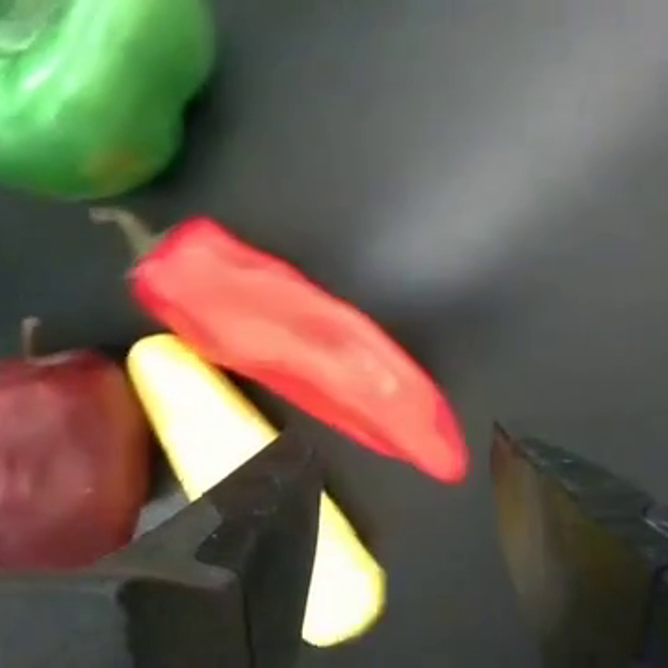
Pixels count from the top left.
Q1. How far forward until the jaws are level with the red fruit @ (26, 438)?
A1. 1.9 inches

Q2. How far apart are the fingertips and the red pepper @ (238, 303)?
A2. 3.7 inches

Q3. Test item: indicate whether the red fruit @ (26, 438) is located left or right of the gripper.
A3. left

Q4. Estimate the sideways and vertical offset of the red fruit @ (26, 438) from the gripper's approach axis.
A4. 3.9 inches to the left; 1.0 inches down

